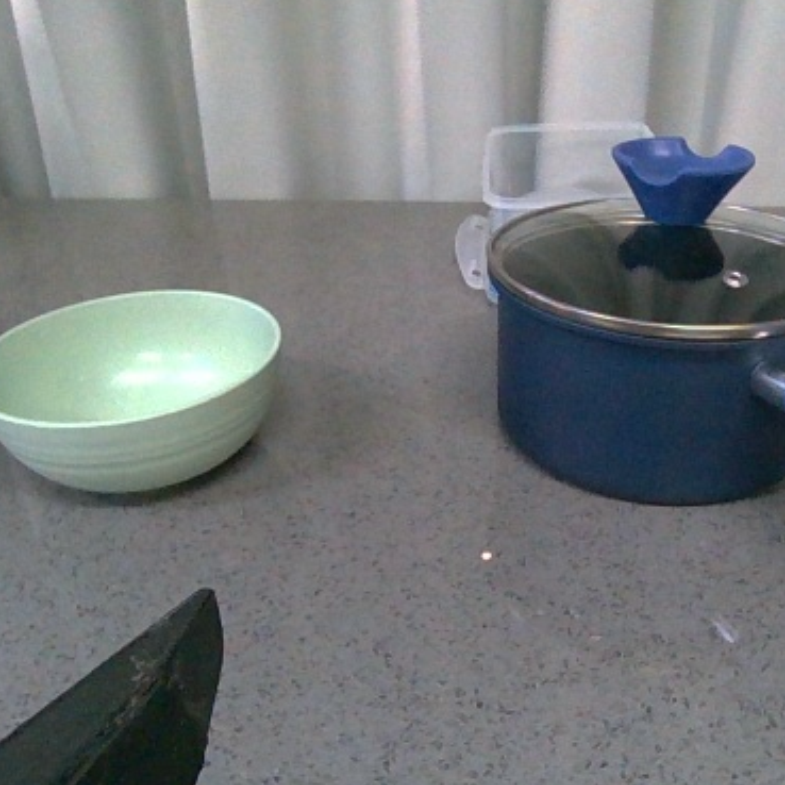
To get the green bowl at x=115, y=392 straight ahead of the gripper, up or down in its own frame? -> Down.
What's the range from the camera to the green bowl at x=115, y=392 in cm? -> 43.6 cm.
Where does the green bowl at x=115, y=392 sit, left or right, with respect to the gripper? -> Left.
